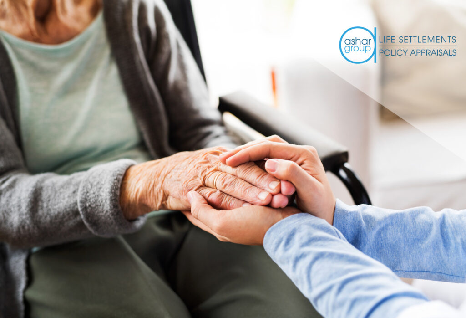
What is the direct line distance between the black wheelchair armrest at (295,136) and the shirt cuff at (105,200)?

23.7 cm

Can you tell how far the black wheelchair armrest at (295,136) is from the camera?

61.0 cm

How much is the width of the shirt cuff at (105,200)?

8.5 cm

